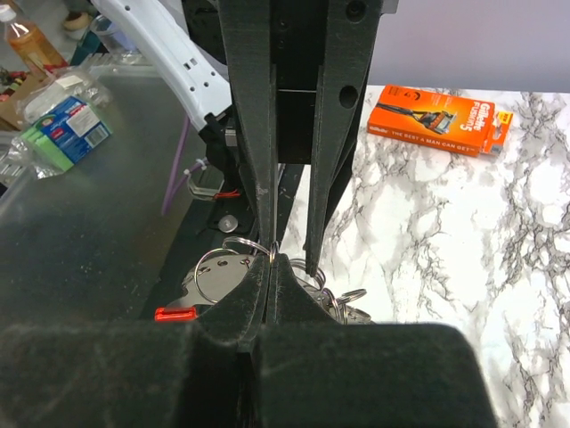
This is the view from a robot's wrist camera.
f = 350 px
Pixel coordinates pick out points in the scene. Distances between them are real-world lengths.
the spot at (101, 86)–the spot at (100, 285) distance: 0.45 meters
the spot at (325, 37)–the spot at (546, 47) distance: 0.60 meters
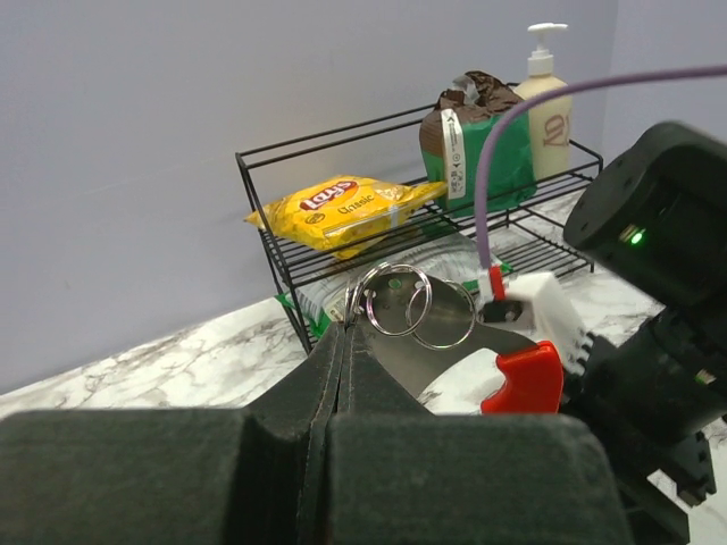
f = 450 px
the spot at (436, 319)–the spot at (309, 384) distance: 0.06 meters
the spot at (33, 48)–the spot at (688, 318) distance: 0.64 meters
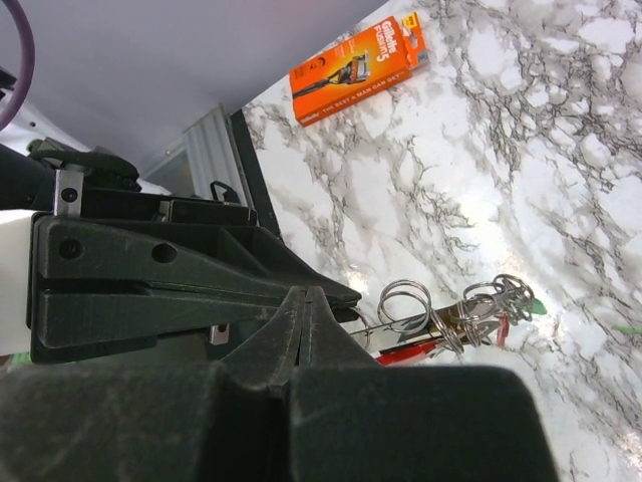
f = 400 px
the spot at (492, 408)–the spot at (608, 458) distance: 0.40 meters
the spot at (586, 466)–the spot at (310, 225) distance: 0.38 meters
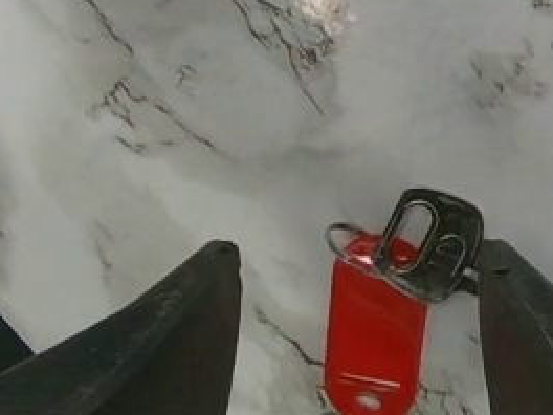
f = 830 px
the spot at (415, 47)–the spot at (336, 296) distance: 0.06 meters
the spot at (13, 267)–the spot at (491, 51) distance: 0.13 meters
